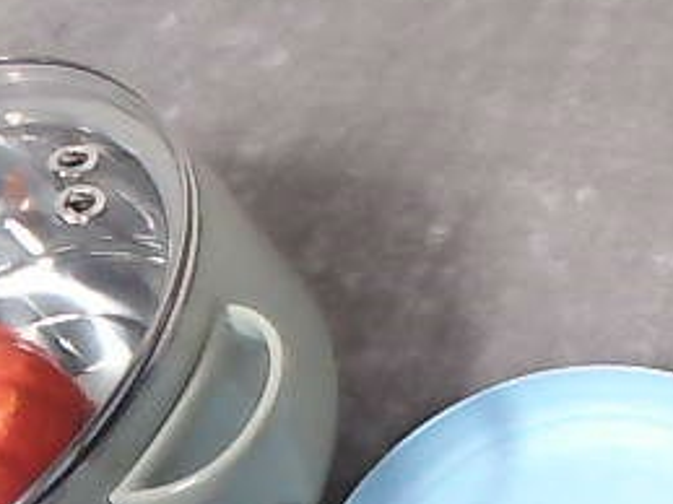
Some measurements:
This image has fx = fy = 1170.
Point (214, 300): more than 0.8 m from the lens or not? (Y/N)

N.

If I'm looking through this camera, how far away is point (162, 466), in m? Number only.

0.36

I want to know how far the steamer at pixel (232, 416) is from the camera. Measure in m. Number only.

0.38

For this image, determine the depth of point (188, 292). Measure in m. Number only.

0.38

